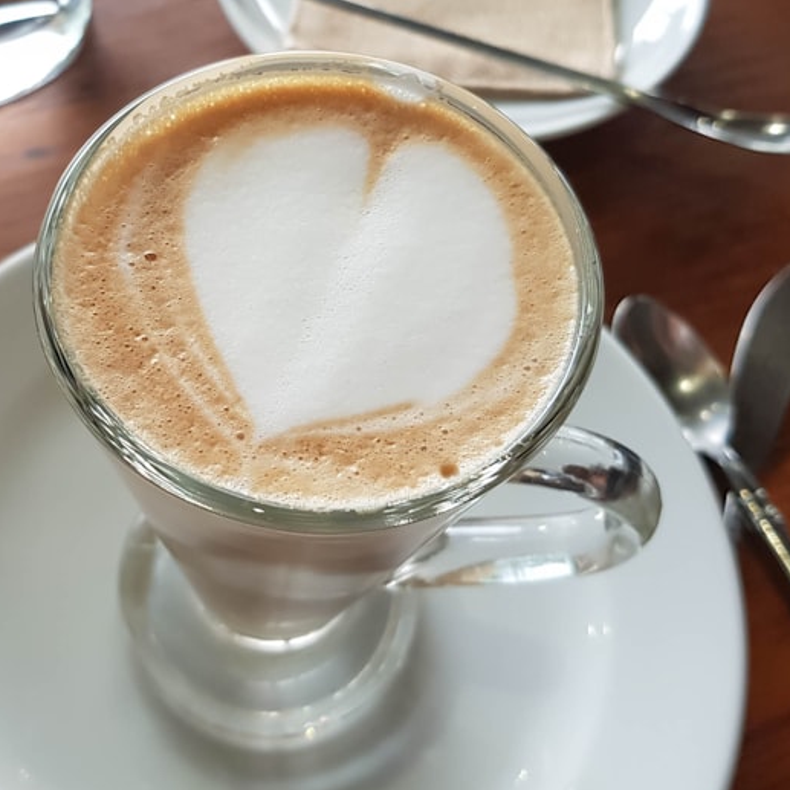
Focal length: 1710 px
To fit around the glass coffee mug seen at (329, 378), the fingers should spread 9.6 centimetres.
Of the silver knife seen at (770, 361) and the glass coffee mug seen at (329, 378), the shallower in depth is the glass coffee mug.
